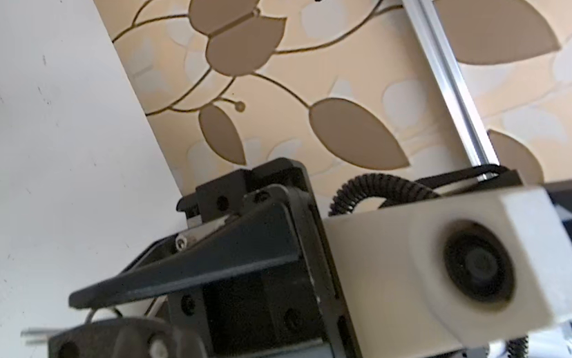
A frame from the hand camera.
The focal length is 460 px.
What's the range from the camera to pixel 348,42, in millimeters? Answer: 685 millimeters.
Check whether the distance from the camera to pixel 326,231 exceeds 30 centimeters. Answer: No.
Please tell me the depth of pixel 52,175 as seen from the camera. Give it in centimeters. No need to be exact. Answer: 47 centimeters.
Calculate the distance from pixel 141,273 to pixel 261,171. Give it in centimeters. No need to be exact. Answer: 8 centimeters.
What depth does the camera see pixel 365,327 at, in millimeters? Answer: 177 millimeters.
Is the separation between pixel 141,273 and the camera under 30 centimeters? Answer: Yes.
